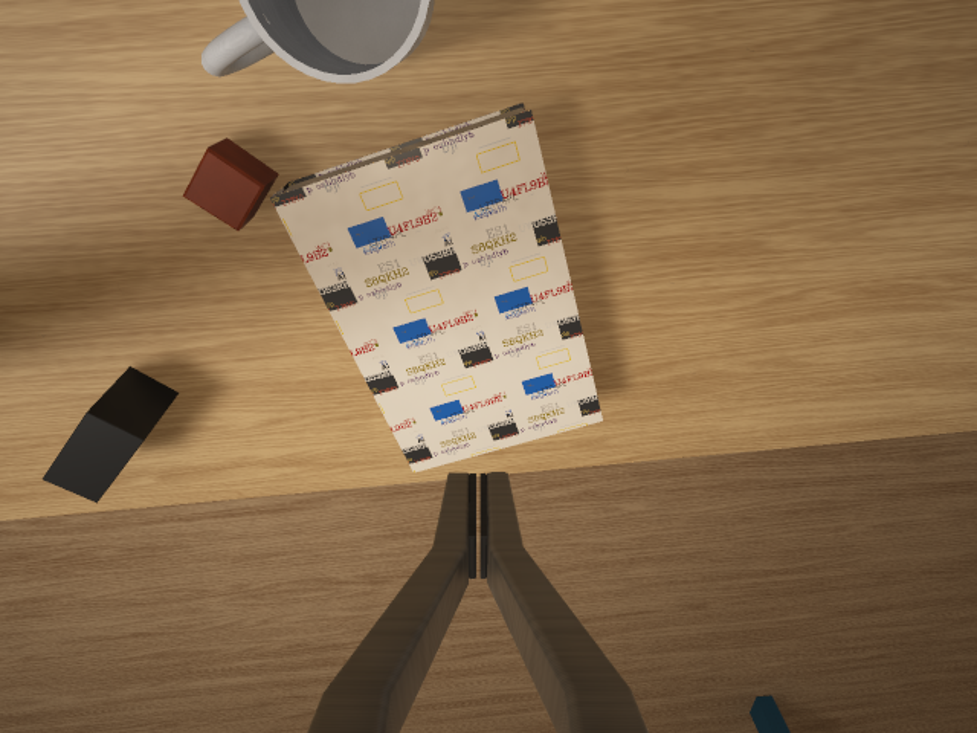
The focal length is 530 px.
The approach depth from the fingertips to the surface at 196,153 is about 23.0 cm.
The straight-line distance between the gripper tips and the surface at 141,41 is 29.6 cm.
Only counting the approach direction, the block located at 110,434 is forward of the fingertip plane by 17.5 cm.
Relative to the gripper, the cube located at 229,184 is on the left.
